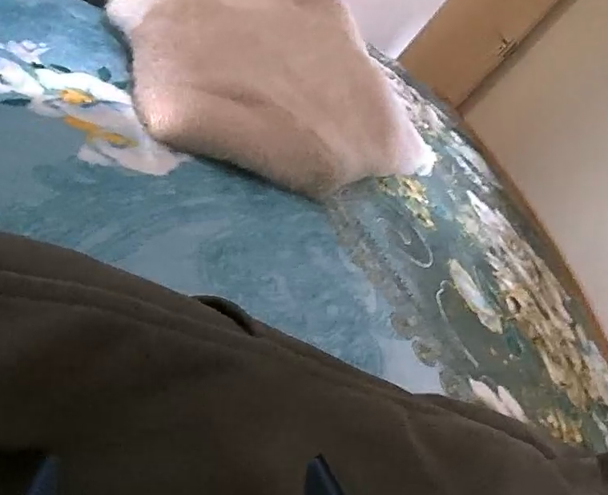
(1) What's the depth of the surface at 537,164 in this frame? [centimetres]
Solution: Close to 253.7 centimetres.
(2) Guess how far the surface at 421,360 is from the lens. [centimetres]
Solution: Its depth is about 31.4 centimetres.
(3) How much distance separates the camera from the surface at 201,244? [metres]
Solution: It's about 0.248 metres away.
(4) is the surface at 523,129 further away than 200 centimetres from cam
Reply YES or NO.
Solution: YES
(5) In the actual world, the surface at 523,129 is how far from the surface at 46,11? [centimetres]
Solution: Best guess: 282.7 centimetres.
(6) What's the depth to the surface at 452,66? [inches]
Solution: I'd say 120.3 inches.
